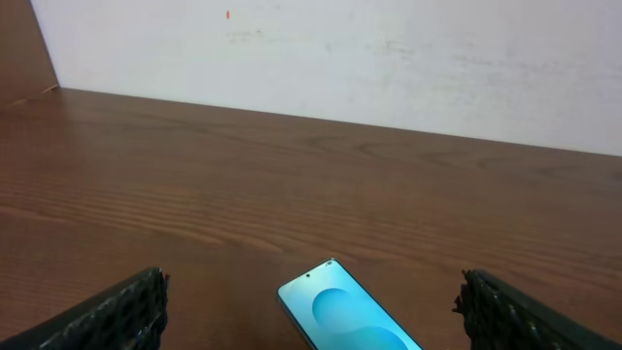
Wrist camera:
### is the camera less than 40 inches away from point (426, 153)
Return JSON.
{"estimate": true}

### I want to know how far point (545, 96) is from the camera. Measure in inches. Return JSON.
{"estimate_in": 22}

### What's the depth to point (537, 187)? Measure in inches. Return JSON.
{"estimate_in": 19}

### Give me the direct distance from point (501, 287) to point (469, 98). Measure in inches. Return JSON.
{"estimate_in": 22}

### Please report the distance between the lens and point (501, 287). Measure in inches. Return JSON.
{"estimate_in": 3}

